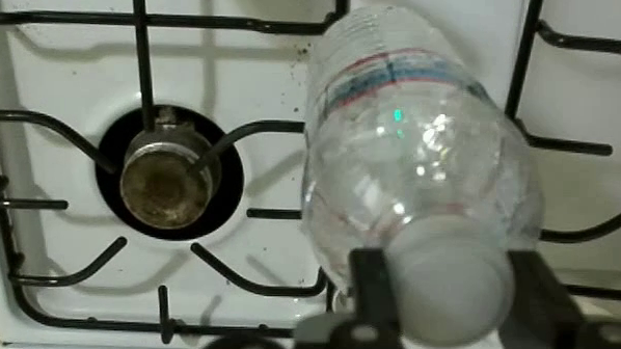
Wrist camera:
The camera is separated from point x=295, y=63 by 48.1 cm.
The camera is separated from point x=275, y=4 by 45.9 cm.
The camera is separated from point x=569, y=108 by 45.7 cm.
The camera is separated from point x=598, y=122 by 45.9 cm.
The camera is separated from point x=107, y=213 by 53.1 cm.
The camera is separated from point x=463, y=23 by 44.5 cm.
